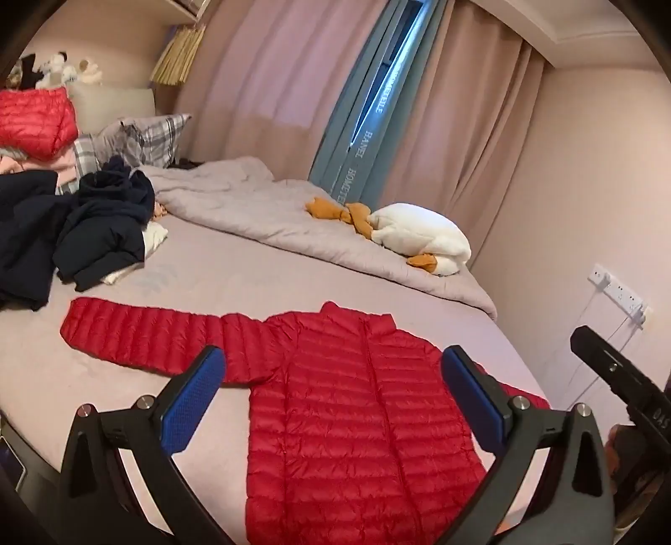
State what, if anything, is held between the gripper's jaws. The gripper is not holding anything; its jaws are open.
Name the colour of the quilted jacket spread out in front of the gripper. Red
In this image, is point (x=525, y=178) over 200cm away from the camera? nope
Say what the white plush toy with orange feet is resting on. It is resting on the bunched duvet on the bed.
Who's closer to the camera, the bed @ (x=260, y=289) or point (x=331, y=182)? The closer one is the bed @ (x=260, y=289).
Measure the straight-line distance from the bed @ (x=260, y=289) to point (x=525, y=178). Around 177.1cm.
